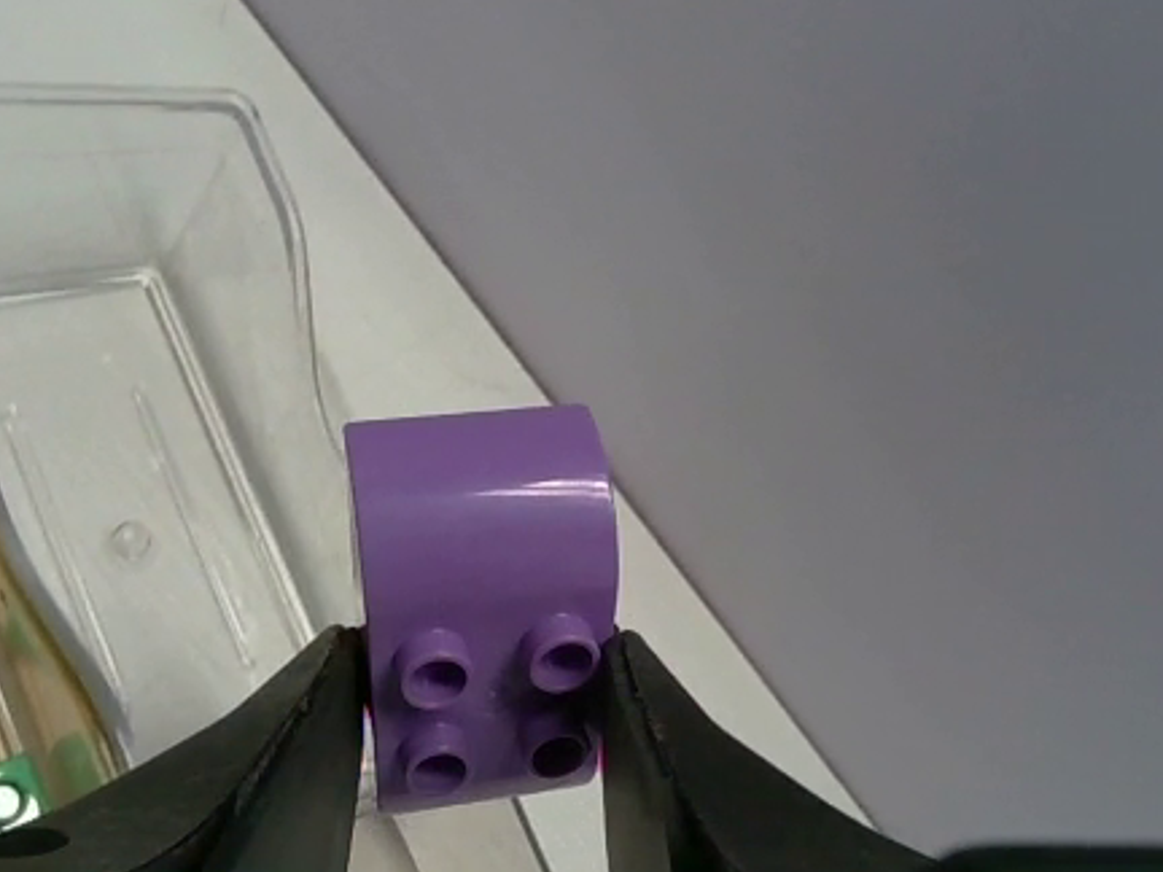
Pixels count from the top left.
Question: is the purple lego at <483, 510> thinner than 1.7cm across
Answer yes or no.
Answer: no

